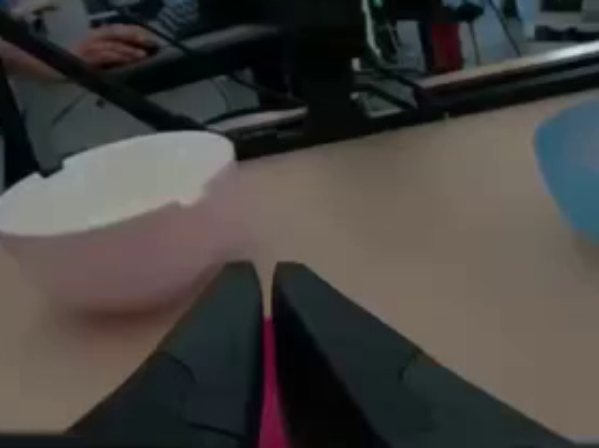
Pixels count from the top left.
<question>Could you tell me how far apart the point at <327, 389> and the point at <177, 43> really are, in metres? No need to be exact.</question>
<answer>1.11 metres</answer>
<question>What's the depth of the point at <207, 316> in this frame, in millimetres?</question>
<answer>85 millimetres</answer>
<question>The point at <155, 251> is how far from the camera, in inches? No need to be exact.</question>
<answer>18 inches</answer>
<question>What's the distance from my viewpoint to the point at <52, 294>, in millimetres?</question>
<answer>461 millimetres</answer>
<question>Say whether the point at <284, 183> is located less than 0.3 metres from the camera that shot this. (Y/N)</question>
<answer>N</answer>
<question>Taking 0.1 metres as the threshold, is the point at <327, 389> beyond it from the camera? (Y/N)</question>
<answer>N</answer>
